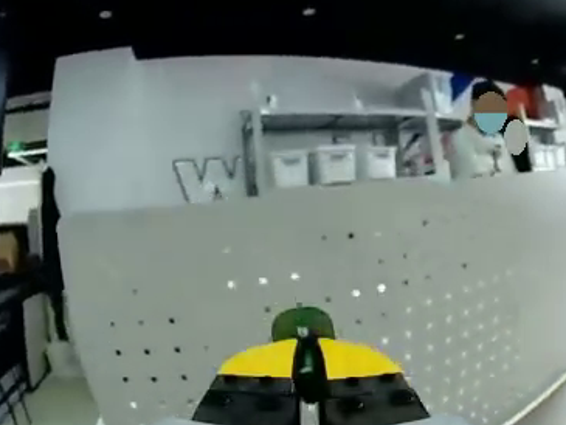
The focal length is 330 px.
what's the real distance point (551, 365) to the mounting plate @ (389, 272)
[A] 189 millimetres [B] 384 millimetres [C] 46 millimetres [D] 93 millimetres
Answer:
[B] 384 millimetres
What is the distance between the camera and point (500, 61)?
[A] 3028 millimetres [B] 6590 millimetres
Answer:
[A] 3028 millimetres
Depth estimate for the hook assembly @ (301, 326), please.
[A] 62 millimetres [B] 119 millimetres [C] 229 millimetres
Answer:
[B] 119 millimetres
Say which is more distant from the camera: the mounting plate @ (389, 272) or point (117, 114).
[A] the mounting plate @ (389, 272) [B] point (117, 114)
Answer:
[B] point (117, 114)
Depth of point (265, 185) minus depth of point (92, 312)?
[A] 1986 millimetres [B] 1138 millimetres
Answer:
[A] 1986 millimetres
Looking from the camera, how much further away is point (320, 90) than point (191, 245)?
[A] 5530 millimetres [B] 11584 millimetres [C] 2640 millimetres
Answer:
[C] 2640 millimetres
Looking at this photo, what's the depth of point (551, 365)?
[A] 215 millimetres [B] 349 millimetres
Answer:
[B] 349 millimetres
